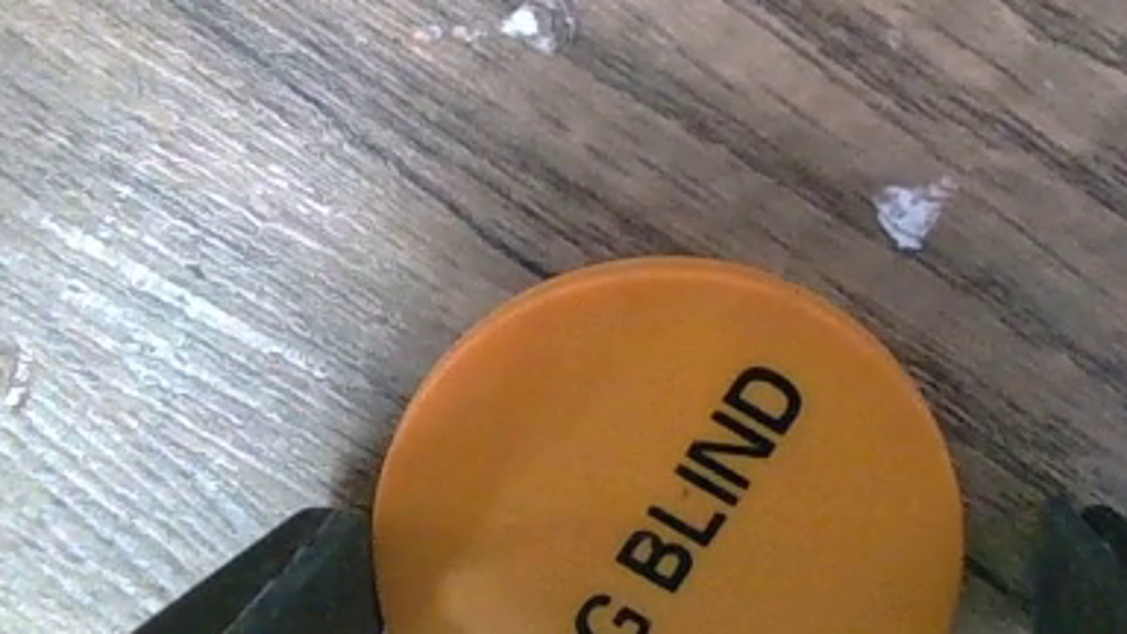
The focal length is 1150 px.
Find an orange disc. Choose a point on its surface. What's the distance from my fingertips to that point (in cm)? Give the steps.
Where the fingertips would meet: pixel (702, 577), depth: about 9.5 cm
Orange disc: pixel (673, 515), depth: about 8.8 cm
Forward = object depth - fingertip depth = 8.8 - 9.5 = -0.7 cm
Right of the fingertips: about -0.2 cm
Down from the fingertips: about -0.7 cm
Straight-line distance = sqrt(forward^2 + right^2 + down^2) = sqrt((-0.7)^2 + (-0.2)^2 + (-0.7)^2) = 1.0 cm
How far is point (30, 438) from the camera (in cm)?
9.6
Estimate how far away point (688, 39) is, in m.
0.090
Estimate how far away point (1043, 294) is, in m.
0.093
